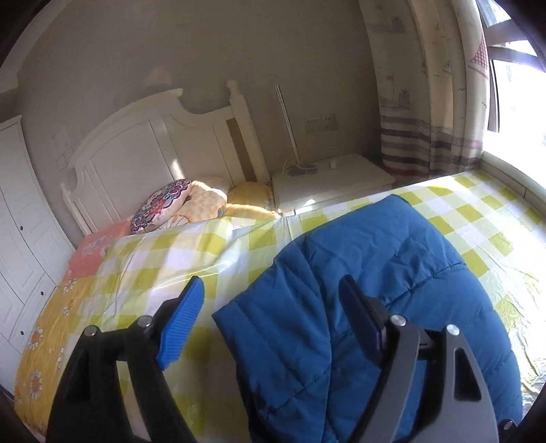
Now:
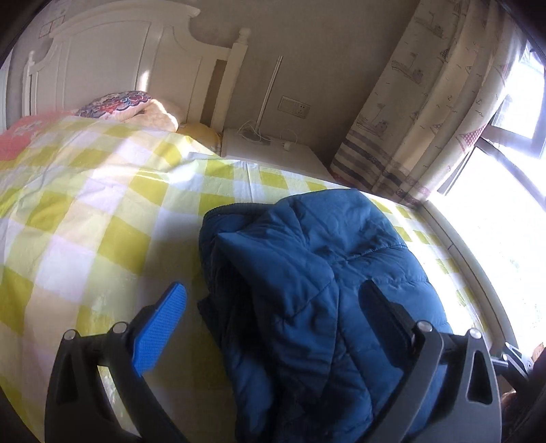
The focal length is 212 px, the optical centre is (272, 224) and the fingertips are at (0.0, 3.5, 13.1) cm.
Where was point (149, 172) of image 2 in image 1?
[197, 271]
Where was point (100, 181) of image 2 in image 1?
[158, 295]
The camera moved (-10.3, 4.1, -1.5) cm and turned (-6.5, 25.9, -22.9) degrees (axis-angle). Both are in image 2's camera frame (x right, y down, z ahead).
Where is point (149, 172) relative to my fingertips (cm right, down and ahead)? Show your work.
Match in image 1: (197, 271)
Lens distortion: too large to triangulate
Depth by eye ≈ 28.0 cm
Right of the camera ≈ -18.9 cm
Down from the camera ≈ -8.0 cm
From the fingertips = (right, down, depth) − fingertips = (-18.9, -8.0, 28.0) − (0.0, 3.5, 13.1) = (-18.9, -11.5, 14.9) cm
Between the fingers? no
